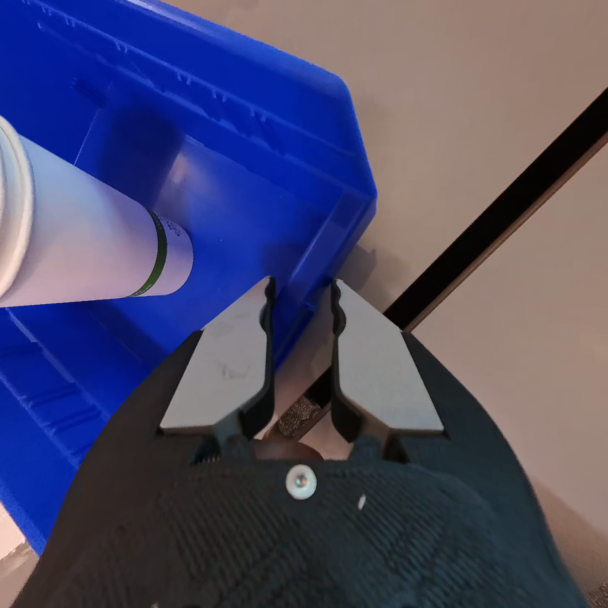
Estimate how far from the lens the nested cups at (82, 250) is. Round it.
~12 cm.
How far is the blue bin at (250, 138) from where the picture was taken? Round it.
~14 cm.
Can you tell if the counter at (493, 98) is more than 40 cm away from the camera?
No.
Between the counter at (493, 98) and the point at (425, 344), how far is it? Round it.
~15 cm.
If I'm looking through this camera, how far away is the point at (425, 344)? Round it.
~16 cm.
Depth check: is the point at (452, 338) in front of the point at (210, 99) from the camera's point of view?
No.
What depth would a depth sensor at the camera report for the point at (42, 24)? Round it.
~17 cm.
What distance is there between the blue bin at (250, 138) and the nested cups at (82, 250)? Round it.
~10 cm.
